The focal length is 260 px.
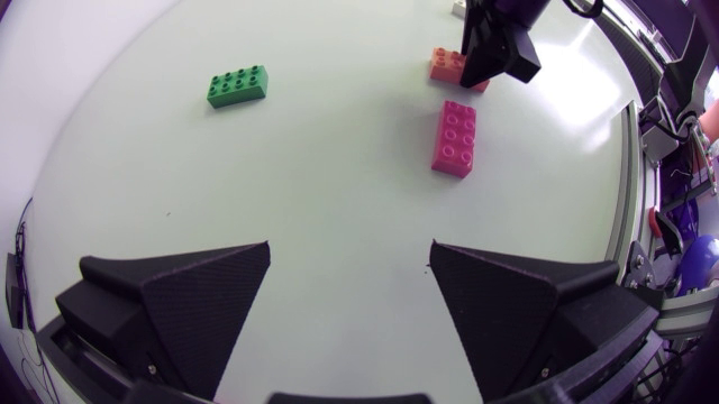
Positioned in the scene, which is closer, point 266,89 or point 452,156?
point 452,156

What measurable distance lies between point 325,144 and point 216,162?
0.352ft

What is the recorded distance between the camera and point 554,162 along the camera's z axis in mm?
203

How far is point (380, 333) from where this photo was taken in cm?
16.5

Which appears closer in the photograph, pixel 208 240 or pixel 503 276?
pixel 503 276

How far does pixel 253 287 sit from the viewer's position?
0.092 meters

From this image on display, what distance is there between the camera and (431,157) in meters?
0.211

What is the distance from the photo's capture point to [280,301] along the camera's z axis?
177 mm

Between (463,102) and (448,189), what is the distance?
9.7cm

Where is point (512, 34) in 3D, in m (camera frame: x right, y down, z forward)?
(0.117, -0.105, 0.130)

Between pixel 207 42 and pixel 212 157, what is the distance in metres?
0.214

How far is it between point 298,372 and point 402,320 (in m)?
0.092

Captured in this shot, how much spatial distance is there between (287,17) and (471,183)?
0.317 meters

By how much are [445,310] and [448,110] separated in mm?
165

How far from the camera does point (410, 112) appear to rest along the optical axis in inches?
8.98

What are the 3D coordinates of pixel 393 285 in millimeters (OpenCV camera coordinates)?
(34, 77, 177)

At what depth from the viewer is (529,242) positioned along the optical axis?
0.586 feet

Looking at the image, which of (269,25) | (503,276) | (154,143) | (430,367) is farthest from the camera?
(269,25)

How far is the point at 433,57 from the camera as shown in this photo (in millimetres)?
237

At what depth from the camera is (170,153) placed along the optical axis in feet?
0.756

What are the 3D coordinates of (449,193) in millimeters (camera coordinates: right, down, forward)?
(85, 9, 199)

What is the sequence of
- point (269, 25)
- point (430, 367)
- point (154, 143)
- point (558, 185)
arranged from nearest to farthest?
point (430, 367) → point (558, 185) → point (154, 143) → point (269, 25)
